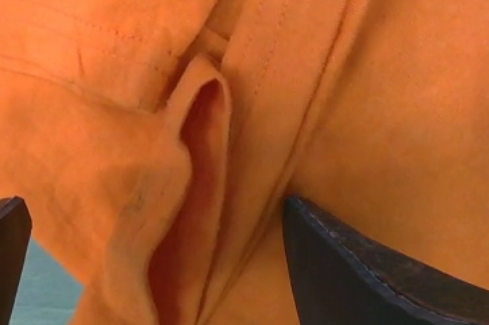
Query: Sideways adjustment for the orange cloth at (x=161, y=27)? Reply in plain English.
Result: The TCP must translate sideways to align with the orange cloth, by 2 millimetres right.
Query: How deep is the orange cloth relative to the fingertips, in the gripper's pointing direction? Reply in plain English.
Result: The forward distance from the fingertips along the approach axis to the orange cloth is 37 millimetres.
